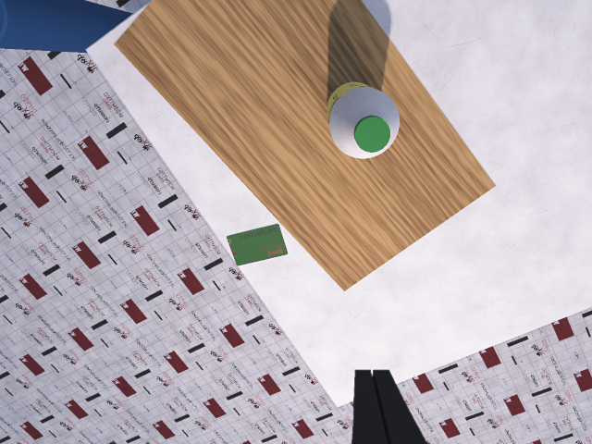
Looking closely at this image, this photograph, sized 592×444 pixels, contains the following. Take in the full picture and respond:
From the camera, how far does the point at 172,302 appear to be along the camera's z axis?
4.771 ft

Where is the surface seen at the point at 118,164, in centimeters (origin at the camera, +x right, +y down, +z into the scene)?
(-56.4, -18.4, 127.2)

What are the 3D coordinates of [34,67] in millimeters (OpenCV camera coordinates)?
(-770, -454, 1177)

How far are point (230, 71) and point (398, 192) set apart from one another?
0.288m

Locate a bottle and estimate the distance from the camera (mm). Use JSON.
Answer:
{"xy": [367, 127], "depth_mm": 339}

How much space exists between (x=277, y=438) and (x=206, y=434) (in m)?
0.298

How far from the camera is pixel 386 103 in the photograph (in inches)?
14.98

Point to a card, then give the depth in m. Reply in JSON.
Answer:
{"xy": [257, 244], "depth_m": 0.624}

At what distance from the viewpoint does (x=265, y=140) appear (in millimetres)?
563

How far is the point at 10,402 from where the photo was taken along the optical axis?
1681 mm

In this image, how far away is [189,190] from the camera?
59.7cm

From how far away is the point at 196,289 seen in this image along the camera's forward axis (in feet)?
4.687

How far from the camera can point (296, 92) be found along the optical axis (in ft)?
1.762

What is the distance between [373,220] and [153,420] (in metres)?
1.538

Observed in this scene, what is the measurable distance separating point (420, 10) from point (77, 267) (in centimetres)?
138.1

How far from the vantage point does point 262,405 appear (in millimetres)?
1612

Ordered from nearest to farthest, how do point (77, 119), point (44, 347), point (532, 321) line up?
point (532, 321)
point (77, 119)
point (44, 347)

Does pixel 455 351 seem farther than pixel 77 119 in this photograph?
No

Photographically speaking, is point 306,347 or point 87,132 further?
point 87,132
